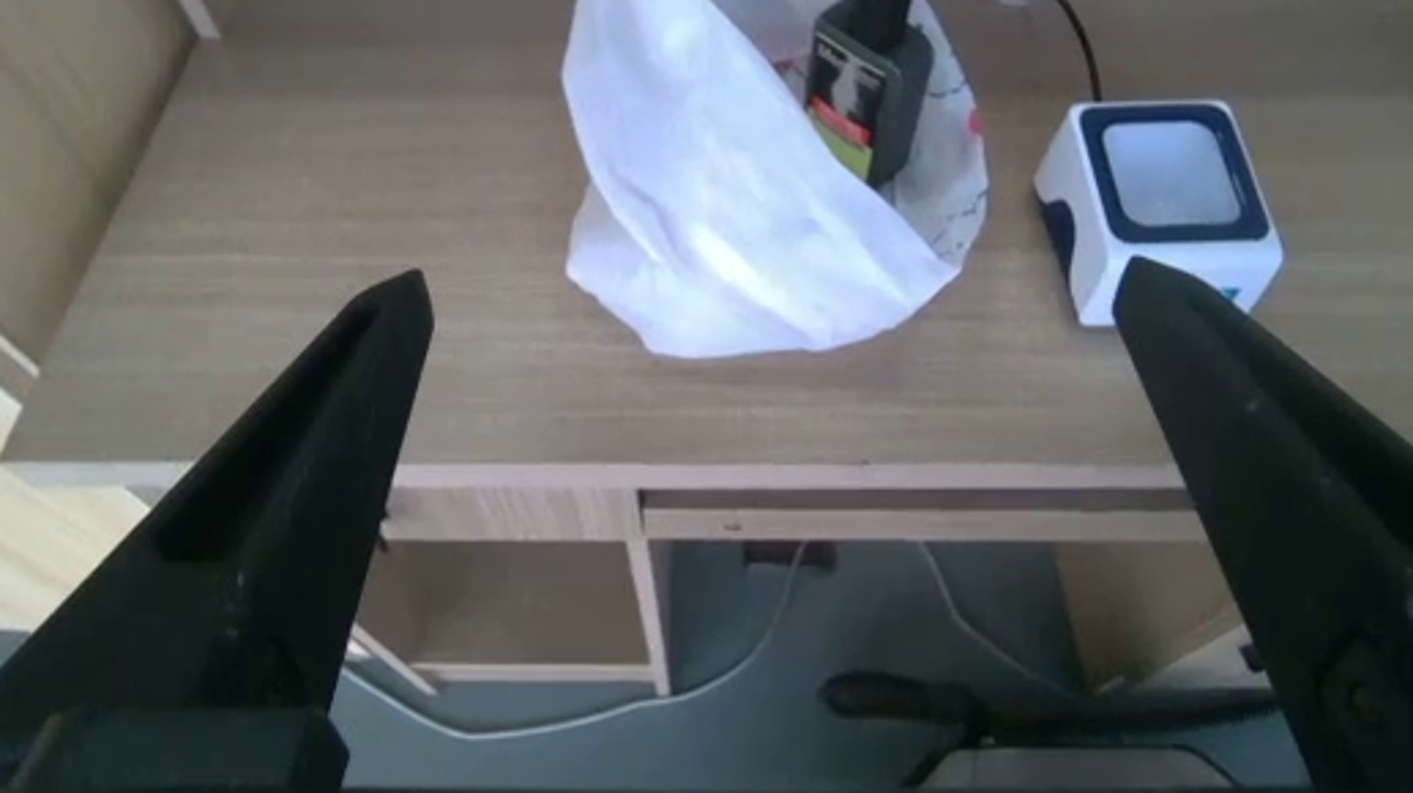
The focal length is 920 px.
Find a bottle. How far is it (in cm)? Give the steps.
Location: (870, 61)
Edges: (814, 58), (923, 82)
Span in the image = √((923 - 814)² + (82 - 58)²) = 112 px
True span ≈ 5.8 cm
Depth = focal length × true span / span in the image = 920 × 5.8 / 112 = 47.6 cm
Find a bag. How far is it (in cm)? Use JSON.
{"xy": [744, 250], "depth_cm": 42.2}
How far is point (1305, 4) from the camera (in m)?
0.617
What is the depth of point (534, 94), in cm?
57.1
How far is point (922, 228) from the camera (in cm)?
48.2
